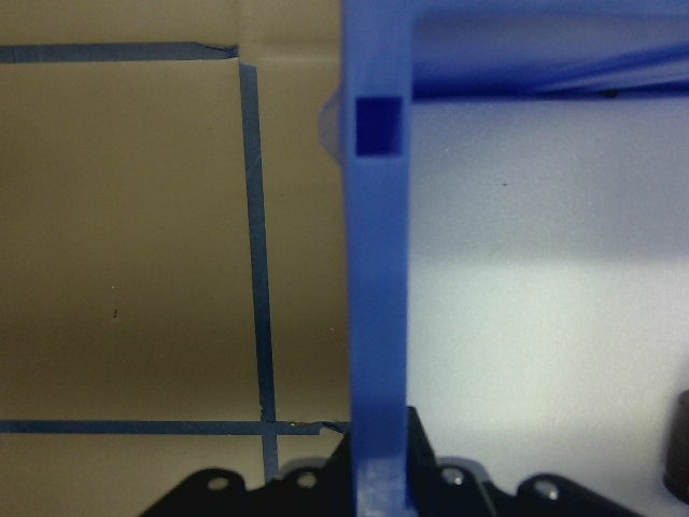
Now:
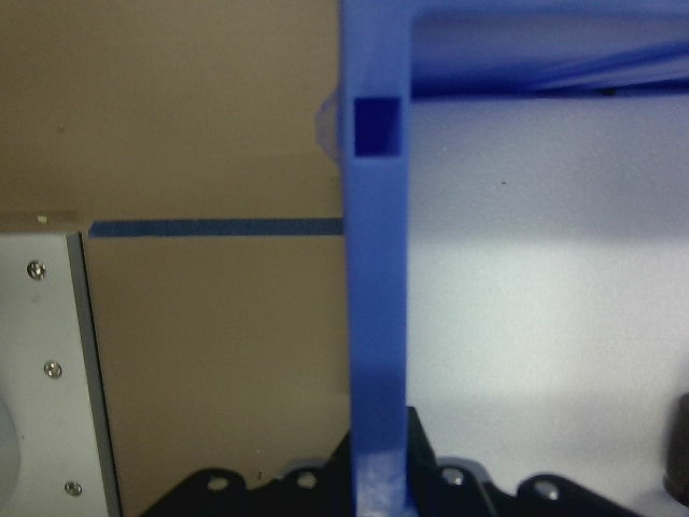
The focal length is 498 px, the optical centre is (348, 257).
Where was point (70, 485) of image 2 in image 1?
out of view
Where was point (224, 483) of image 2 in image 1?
on the gripper
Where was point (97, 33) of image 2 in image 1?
out of view
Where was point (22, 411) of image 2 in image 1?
out of view
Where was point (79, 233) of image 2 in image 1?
out of view
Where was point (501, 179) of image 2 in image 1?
moved
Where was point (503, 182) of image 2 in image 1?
moved
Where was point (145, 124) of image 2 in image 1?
out of view
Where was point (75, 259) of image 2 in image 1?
out of view
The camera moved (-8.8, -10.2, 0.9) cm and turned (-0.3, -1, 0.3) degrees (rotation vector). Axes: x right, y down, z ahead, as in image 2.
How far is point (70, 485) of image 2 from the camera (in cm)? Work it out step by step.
Same point in image 1: out of view, so can't triangulate
Estimated depth ≈ 31.1 cm
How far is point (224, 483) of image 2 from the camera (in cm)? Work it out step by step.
Same point in image 1: it moves with the camera, so can't triangulate
Estimated depth ≈ 11.0 cm
